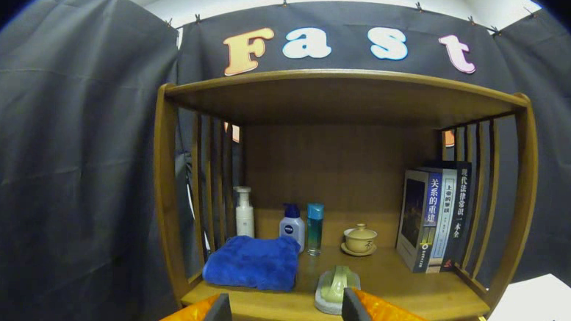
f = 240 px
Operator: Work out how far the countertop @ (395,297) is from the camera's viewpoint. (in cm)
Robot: 31.6cm
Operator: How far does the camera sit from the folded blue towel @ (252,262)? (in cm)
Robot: 37.7cm
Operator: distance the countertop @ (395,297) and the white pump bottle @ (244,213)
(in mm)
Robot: 398mm
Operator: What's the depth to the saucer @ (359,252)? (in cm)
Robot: 51.7cm
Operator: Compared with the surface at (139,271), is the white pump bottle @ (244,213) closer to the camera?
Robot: yep
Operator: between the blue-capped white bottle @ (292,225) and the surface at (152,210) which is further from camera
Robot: the surface at (152,210)
